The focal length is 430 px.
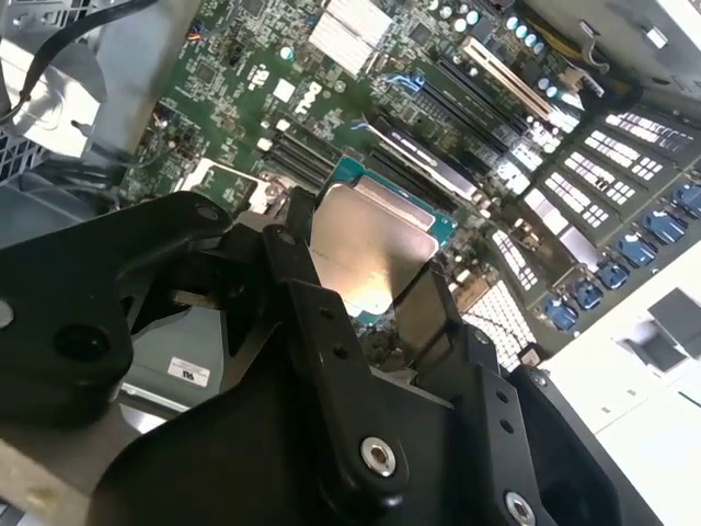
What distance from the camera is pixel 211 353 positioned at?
351 mm

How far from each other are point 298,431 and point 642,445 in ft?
2.376

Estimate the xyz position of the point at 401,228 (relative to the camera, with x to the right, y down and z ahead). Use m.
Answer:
(0.017, -0.011, 0.139)

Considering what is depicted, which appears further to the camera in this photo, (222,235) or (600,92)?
(600,92)

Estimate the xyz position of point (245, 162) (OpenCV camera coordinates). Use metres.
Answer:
(-0.085, -0.081, 0.354)

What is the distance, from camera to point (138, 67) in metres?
0.328

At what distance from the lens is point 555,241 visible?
0.313 m

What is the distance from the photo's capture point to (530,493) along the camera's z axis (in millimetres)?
70

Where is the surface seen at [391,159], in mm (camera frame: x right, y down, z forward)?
(34, -83, 351)

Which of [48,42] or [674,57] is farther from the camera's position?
[48,42]

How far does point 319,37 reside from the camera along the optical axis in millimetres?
302

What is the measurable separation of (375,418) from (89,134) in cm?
27.0

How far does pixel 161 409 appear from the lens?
0.944 ft

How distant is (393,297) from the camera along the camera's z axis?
0.503ft

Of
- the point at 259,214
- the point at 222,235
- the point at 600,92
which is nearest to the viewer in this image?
the point at 222,235

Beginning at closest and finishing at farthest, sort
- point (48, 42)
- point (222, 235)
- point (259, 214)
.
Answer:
point (222, 235) < point (259, 214) < point (48, 42)

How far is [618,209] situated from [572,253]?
39 millimetres

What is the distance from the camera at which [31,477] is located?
2.07 inches

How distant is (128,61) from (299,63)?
0.132 metres

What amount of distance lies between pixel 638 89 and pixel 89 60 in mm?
346

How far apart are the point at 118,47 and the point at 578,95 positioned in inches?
13.17

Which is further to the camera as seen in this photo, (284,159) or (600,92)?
(284,159)

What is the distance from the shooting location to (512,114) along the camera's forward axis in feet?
1.088
